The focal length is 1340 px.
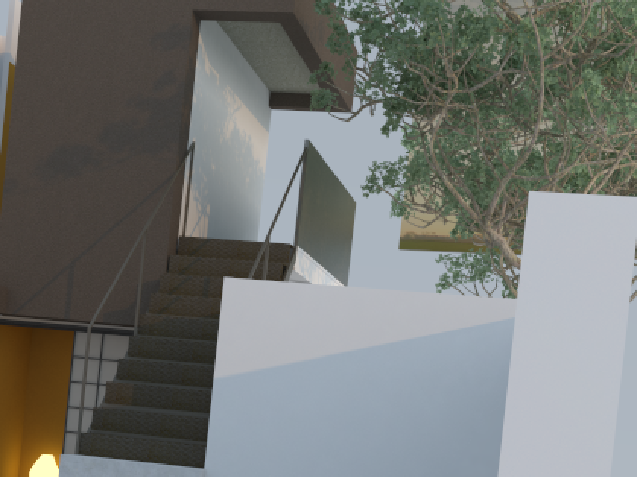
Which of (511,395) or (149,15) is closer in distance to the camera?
(511,395)

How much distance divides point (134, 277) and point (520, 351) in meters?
7.35

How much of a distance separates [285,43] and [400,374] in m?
5.49

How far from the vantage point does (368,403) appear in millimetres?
10214

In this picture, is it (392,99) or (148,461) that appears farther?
(392,99)

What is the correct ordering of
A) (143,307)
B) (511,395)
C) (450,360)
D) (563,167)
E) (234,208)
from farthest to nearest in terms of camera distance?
(234,208) > (143,307) > (563,167) > (450,360) > (511,395)

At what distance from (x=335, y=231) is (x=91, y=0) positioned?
367 centimetres

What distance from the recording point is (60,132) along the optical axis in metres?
13.3

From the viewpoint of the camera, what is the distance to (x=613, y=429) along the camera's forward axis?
5.97 m

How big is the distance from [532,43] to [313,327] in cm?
290

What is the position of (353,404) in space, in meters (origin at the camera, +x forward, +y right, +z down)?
(10.23, 0.27, 1.26)

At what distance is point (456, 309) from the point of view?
10.2m

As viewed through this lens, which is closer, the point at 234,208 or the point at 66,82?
the point at 66,82

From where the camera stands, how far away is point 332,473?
1017cm

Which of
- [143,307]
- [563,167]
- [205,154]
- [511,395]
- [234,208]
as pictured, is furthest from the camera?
[234,208]

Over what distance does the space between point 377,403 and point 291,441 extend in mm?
729

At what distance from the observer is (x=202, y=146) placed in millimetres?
13936

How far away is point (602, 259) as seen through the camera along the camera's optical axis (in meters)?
6.11

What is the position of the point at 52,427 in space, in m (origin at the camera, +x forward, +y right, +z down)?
(16.46, -3.31, 2.33)

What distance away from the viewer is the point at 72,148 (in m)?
13.3

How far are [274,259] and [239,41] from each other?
290cm

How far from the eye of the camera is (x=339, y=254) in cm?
1559

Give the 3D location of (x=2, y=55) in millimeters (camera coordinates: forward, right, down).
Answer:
(17398, -4006, -2292)
